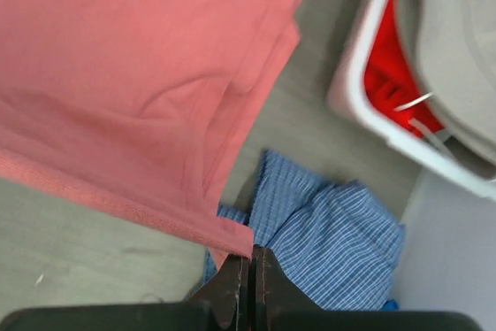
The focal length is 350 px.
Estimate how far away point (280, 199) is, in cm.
35.7
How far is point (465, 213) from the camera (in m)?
0.440
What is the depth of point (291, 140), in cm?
38.3
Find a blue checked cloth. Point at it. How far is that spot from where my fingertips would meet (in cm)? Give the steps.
Where the fingertips would meet: pixel (254, 254), depth ≈ 14.9 cm
Blue checked cloth: pixel (335, 241), depth ≈ 36.1 cm
Ahead = object depth - fingertip depth = 36.1 - 14.9 = 21.2 cm
Right of the fingertips ≈ 8.0 cm
Down from the fingertips ≈ 1.2 cm
Total distance = √(ahead² + right² + down²) = √(21.2² + 8.0² + 1.2²) = 22.7 cm
